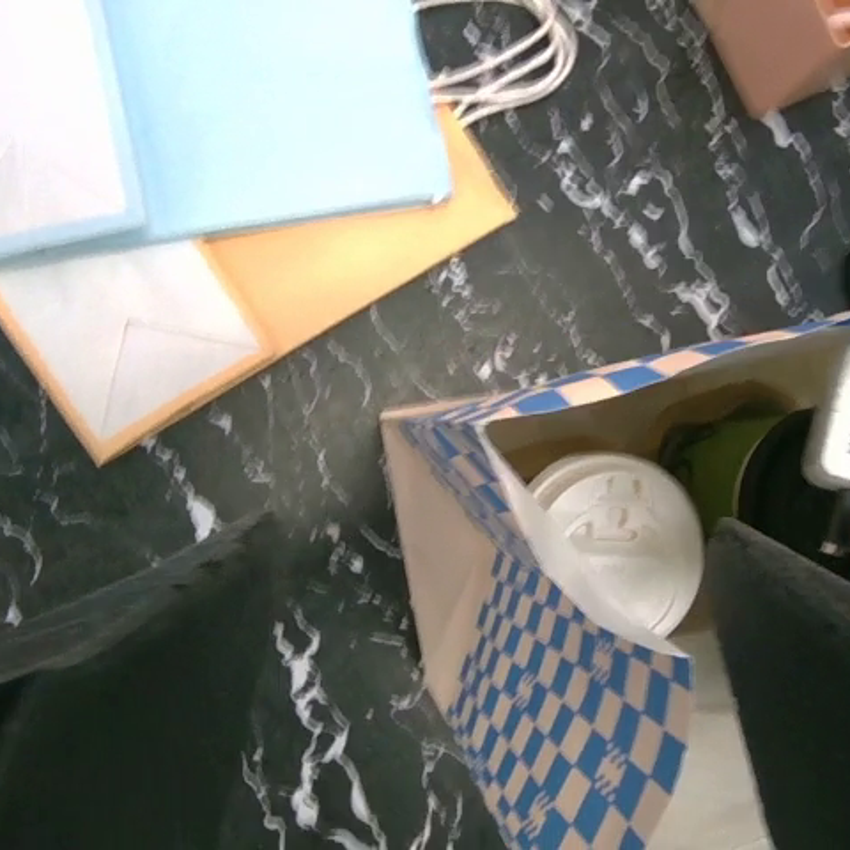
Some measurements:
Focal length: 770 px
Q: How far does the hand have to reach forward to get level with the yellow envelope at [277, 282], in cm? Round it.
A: 25 centimeters
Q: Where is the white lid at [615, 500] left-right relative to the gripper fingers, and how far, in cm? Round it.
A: right 5 centimeters
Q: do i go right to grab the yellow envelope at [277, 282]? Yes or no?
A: no
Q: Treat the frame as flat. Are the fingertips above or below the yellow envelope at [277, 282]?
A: below
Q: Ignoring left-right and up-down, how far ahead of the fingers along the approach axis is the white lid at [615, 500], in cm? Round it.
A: 11 centimeters
